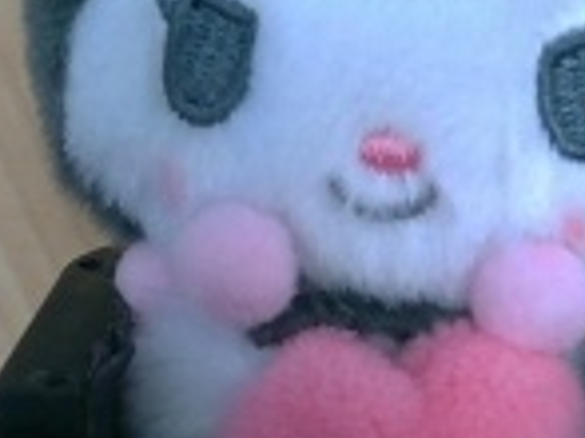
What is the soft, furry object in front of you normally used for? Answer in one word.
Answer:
Play
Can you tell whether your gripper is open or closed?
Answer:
No, too little of the gripper is in view to tell whether it is open or closed.
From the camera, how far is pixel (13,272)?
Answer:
I'd say 0.242 m.
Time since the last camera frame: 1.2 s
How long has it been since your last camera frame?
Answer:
It has been 1.2 seconds since the last camera frame.
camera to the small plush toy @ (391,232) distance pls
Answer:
Roughly 0.074 m.
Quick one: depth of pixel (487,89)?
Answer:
The depth is 0.072 m.
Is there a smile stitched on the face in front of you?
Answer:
Yes, a small curved smile is stitched under the nose.
